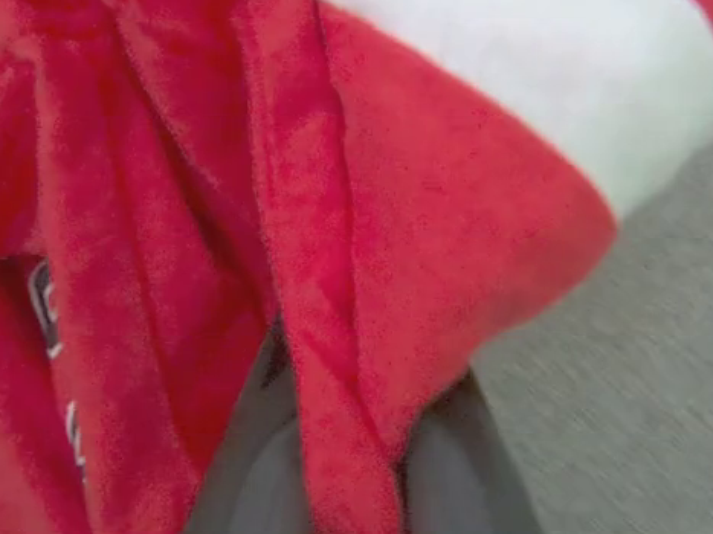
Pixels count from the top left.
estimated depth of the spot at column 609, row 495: 17.7cm
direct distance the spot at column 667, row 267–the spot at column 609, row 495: 5.4cm
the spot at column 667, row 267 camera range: 18.1cm
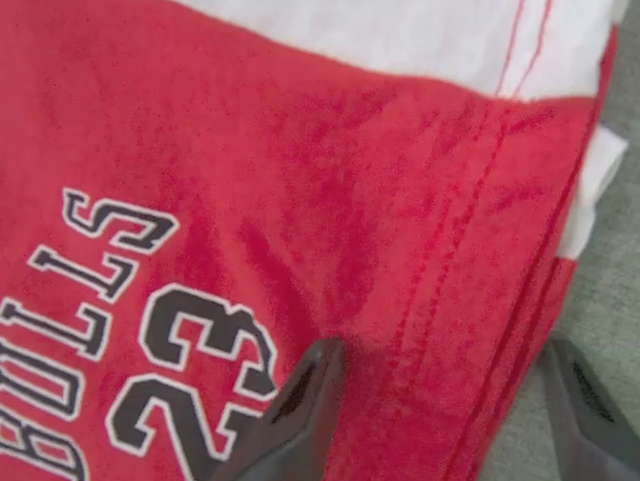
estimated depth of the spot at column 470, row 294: 9.3cm
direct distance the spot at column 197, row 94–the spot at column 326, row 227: 4.3cm
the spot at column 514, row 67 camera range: 9.2cm
